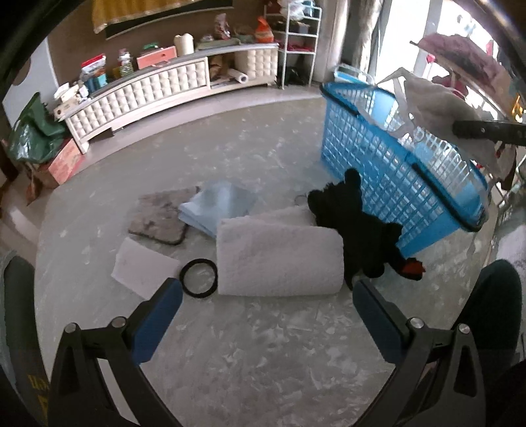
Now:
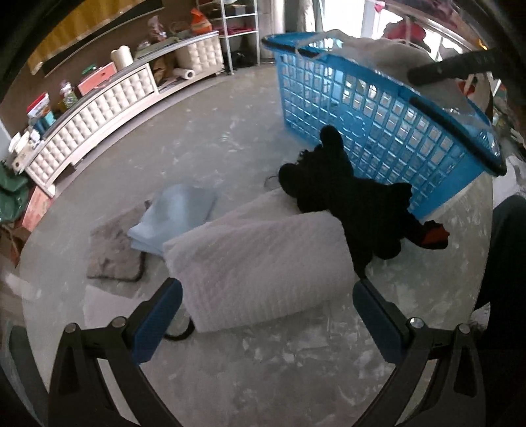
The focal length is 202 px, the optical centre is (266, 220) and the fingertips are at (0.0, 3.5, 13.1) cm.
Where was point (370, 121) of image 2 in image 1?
[383, 172]
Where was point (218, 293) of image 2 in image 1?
[246, 264]
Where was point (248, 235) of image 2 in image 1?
[276, 231]
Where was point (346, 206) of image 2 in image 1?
[349, 230]
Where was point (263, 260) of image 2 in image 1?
[282, 251]
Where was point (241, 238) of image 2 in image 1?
[271, 232]
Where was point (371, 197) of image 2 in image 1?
[368, 227]
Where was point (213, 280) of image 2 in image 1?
[246, 254]
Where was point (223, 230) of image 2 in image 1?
[260, 223]
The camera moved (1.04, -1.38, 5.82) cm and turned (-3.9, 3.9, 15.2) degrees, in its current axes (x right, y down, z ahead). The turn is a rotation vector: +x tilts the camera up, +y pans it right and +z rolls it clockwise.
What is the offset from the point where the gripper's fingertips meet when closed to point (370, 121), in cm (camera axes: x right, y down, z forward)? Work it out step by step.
Match in image 1: (383, 172)
Lens distortion: significant, but it mostly cancels in the depth
With the camera's turn undone = (383, 172) rotated by (3.9, -3.9, -15.2) degrees = (350, 132)
Disparity in x = 350 − 370 = -20 px
Pixels from centre = 350 − 266 = 84 px
Depth = (focal length × move right − pixels from centre × move ahead) / disparity = (202 × 1.04 − 84 × 5.82) / (-20) = (210.08 − 488.88) / (-20) = -278.8 / (-20) = 13.9 cm
Right of the camera ≈ 8.8 cm
Down from the camera ≈ -8.4 cm
From the fingertips = (right, down, depth) − fingertips = (8.8, -8.4, 13.9) − (0.0, 3.5, 13.1) = (8.8, -11.9, 0.8) cm
Between the fingers? no
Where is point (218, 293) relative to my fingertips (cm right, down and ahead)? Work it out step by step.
Match in image 1: (246, 264)
Lens distortion: too large to triangulate
Depth ≈ 12.1 cm
Right of the camera ≈ -3.1 cm
Down from the camera ≈ 4.7 cm
From the fingertips = (right, down, depth) − fingertips = (-3.1, 4.7, 12.1) − (0.0, 3.5, 13.1) = (-3.1, 1.2, -1.0) cm
Between the fingers? maybe
